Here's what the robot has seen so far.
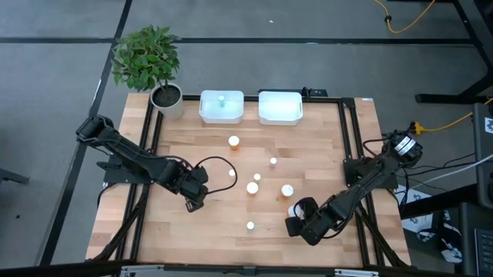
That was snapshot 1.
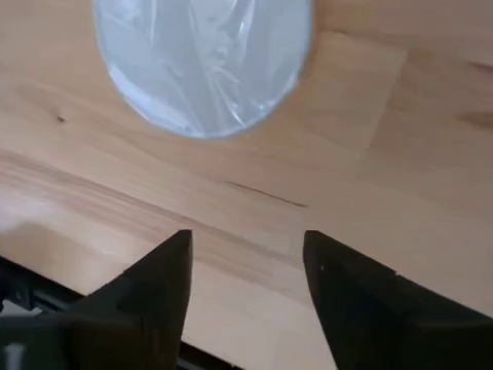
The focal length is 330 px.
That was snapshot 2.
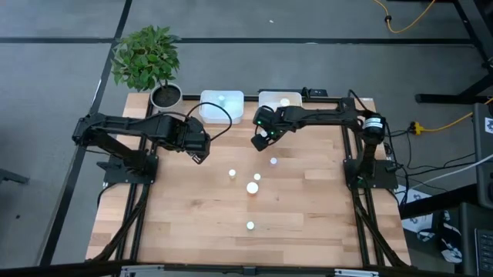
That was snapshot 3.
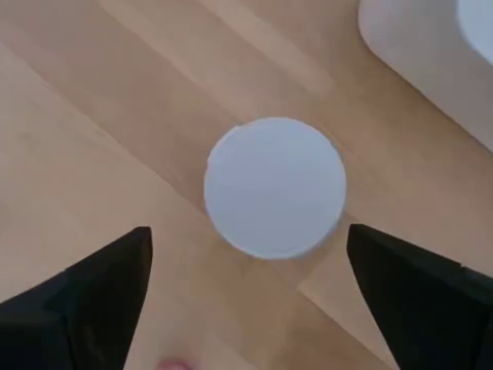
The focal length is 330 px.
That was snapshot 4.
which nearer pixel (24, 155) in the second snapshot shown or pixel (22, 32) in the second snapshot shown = pixel (22, 32) in the second snapshot shown
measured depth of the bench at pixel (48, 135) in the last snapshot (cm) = 17.1
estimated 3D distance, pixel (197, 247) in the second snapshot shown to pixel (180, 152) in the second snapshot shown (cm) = 5.0
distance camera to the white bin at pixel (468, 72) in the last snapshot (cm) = 12.4
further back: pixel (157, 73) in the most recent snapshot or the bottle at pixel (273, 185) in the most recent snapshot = pixel (157, 73) in the most recent snapshot
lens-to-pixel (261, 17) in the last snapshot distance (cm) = 16.6
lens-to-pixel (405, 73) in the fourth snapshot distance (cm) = 16.1
